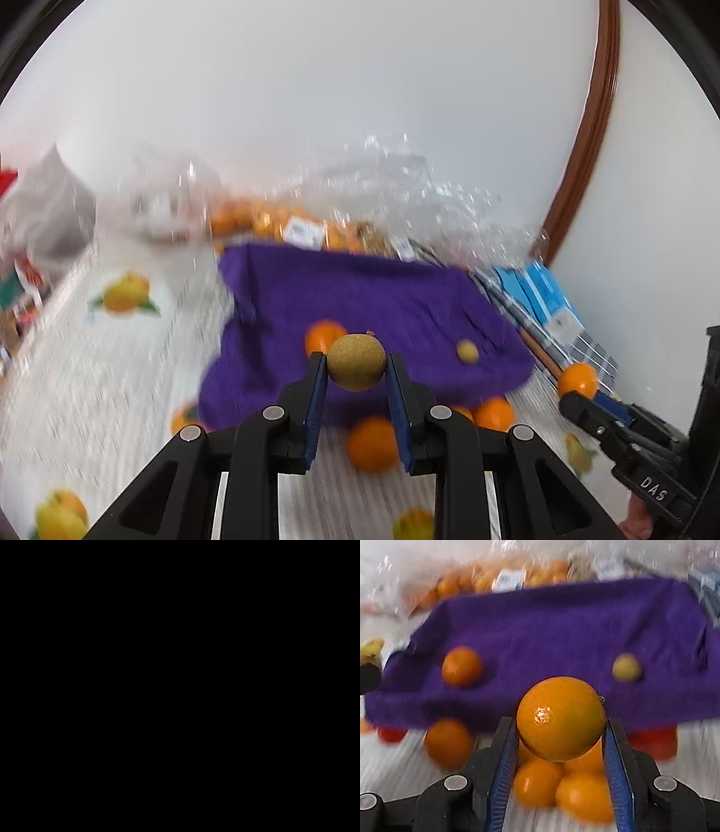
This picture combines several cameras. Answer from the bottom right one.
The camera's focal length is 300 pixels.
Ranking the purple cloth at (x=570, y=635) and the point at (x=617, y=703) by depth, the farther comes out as the purple cloth at (x=570, y=635).
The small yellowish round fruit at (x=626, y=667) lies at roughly 256 mm from the camera.
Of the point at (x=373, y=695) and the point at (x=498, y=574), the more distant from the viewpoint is the point at (x=498, y=574).
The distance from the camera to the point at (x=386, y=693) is 279 mm.
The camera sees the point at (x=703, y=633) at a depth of 248 mm.
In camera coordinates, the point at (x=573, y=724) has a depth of 106 mm.
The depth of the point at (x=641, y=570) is 382 mm.
